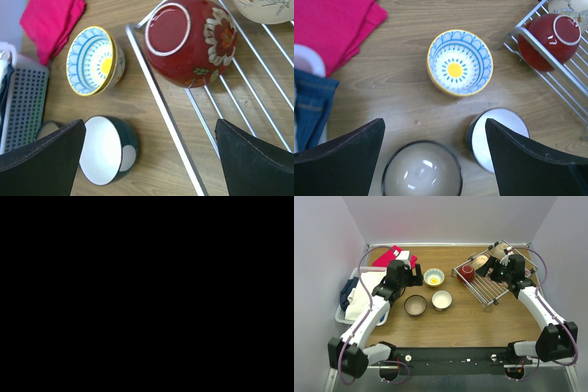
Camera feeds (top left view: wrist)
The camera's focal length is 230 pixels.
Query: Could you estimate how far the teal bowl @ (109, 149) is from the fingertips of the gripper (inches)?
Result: Approximately 9.8 in.
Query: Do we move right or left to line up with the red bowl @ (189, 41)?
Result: Right, I think.
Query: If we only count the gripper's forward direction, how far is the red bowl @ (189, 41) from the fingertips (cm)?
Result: That'd be 11.3 cm.
